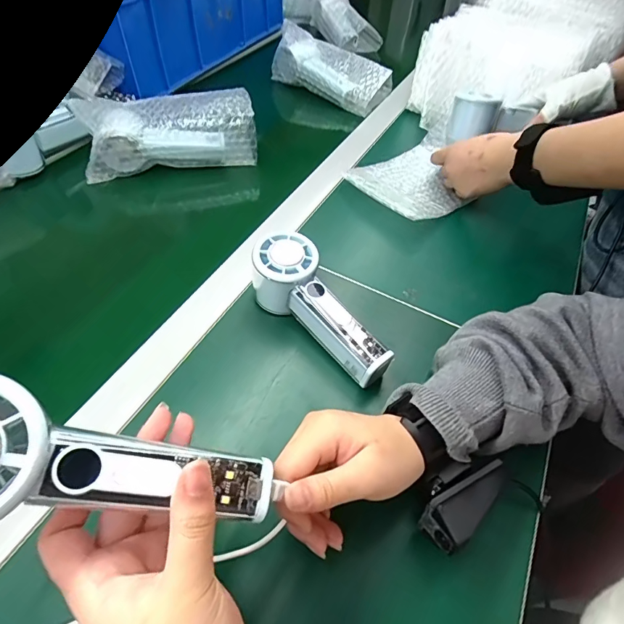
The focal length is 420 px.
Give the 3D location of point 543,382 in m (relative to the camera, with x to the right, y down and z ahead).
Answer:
(0.166, 0.050, 0.298)

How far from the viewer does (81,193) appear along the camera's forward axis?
596 mm

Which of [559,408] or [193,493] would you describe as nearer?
[193,493]

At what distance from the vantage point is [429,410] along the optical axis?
273 millimetres

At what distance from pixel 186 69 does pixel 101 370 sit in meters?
0.660

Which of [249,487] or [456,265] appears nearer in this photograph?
[249,487]

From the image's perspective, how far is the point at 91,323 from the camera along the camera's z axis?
0.929 metres

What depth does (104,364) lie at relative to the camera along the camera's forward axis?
95.4cm

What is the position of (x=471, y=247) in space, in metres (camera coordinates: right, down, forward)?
(0.206, -0.084, 0.538)

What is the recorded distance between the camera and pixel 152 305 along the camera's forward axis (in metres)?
0.957

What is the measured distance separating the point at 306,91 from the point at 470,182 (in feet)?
1.236

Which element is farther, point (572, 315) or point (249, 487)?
point (572, 315)

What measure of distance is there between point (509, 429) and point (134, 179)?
51.7 centimetres

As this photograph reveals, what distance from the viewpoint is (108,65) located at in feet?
1.855

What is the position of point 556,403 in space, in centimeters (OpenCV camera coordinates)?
(17.2, 6.4, 29.2)

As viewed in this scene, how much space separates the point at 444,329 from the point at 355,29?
28.28 inches

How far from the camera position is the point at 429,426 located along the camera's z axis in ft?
0.881

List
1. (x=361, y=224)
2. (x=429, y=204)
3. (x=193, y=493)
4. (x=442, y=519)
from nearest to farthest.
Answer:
(x=193, y=493), (x=442, y=519), (x=429, y=204), (x=361, y=224)

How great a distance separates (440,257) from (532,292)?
0.125 meters

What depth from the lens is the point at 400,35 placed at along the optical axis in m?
1.399

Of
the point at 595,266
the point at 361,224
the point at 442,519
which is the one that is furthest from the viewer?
the point at 361,224

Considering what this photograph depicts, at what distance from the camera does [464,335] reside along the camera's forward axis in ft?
1.101

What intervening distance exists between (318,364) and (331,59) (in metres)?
0.551
